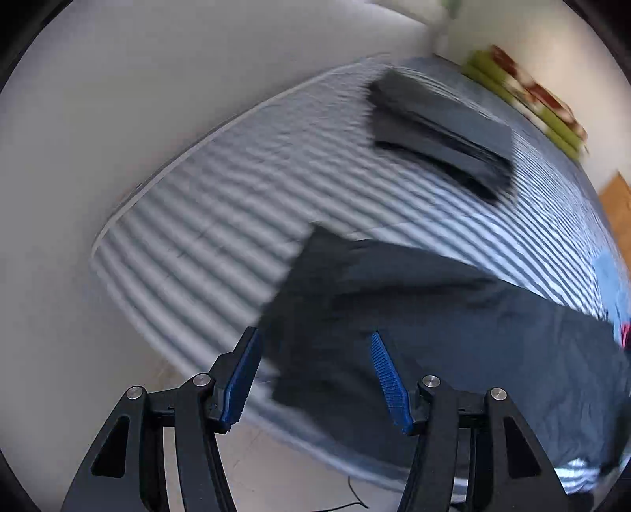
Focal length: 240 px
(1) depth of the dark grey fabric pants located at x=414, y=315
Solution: Close to 20.1 centimeters.
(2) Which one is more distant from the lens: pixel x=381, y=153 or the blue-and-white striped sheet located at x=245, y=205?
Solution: Pixel x=381, y=153 is more distant.
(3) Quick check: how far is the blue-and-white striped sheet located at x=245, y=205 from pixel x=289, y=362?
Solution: About 16.0 centimeters, straight-line.
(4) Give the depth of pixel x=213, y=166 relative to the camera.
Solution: I'd estimate 26.6 centimeters.
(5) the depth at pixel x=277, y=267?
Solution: Pixel x=277, y=267 sits about 21.3 centimeters away.
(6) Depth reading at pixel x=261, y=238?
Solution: Looks like 22.4 centimeters.
